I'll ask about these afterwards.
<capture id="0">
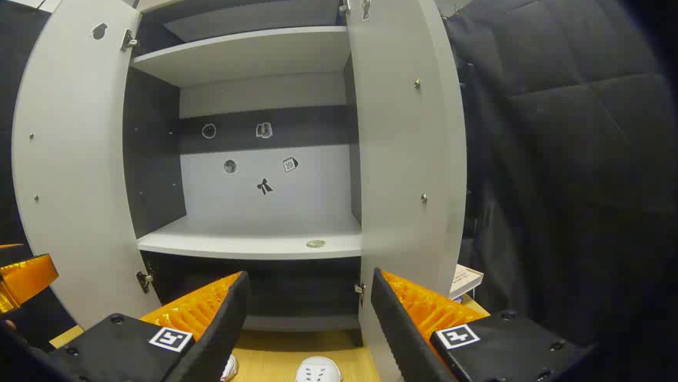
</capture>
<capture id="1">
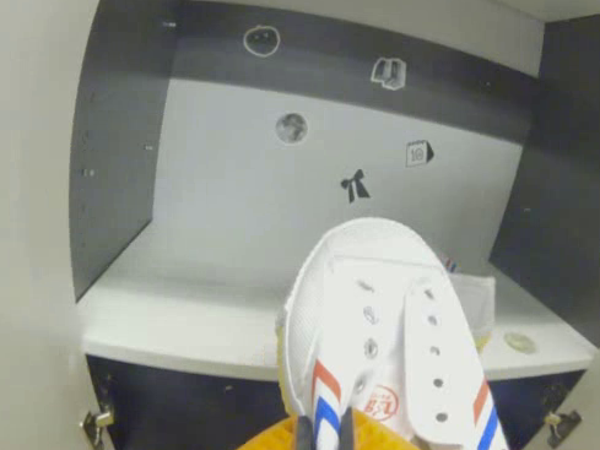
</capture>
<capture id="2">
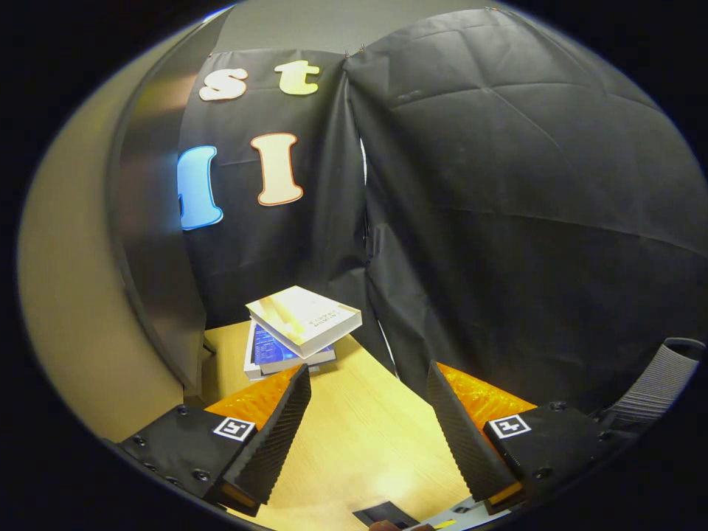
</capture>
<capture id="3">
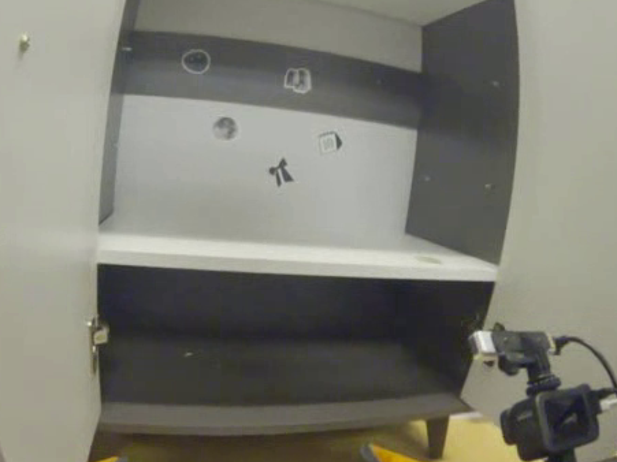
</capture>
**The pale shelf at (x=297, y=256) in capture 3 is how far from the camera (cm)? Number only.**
45.1

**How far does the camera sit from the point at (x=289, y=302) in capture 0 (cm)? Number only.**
49.4

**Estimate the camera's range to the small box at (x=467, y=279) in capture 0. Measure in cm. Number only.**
59.9

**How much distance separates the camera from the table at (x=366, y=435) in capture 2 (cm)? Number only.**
30.0

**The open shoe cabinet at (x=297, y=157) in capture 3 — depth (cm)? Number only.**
67.0

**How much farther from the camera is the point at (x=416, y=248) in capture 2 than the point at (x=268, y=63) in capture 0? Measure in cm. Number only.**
18.4

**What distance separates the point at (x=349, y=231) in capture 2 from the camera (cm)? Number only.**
85.1

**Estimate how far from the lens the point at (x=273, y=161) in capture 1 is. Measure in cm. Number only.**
49.7

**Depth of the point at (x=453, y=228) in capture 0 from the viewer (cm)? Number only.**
15.2

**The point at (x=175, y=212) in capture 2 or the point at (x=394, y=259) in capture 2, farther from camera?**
point at (x=394, y=259) in capture 2

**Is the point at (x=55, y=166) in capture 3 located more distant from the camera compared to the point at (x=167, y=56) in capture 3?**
No.

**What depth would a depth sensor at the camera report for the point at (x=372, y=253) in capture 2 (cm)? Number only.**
86.3

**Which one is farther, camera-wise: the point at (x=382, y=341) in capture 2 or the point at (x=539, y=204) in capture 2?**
point at (x=382, y=341) in capture 2

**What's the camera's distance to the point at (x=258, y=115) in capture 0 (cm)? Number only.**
62.0

